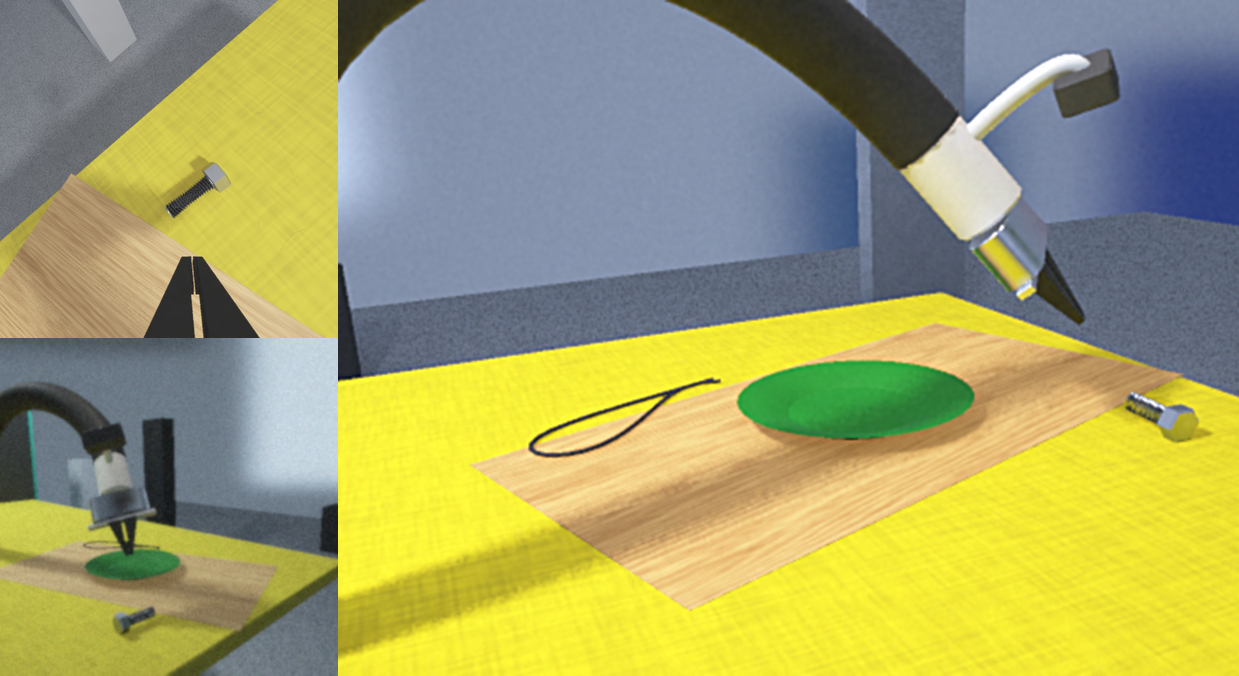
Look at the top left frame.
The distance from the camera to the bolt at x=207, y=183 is 24.0 cm.
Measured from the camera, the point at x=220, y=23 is 126.3 cm away.
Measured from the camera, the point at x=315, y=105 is 25.6 cm away.
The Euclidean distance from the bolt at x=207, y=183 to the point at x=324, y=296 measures 12.7 cm.
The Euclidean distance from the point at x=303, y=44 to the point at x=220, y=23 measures 113.9 cm.
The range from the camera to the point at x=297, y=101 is 26.1 cm.
